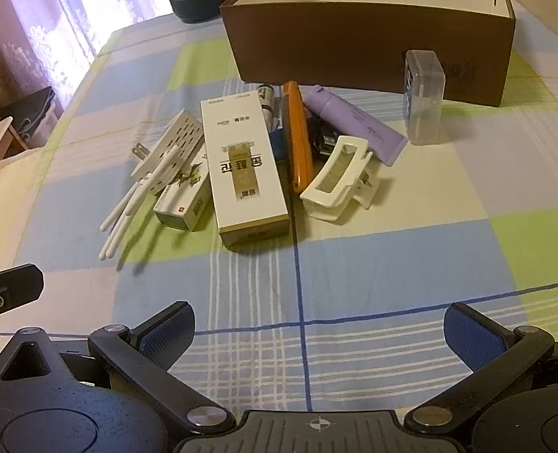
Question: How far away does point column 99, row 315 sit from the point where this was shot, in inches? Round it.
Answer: around 13in

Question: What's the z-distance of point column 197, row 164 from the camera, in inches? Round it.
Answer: around 15in

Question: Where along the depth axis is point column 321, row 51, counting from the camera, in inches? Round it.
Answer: around 16in

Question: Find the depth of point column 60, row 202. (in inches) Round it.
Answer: around 17in

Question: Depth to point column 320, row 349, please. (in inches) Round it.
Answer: around 11in

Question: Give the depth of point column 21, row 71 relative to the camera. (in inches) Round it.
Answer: around 62in

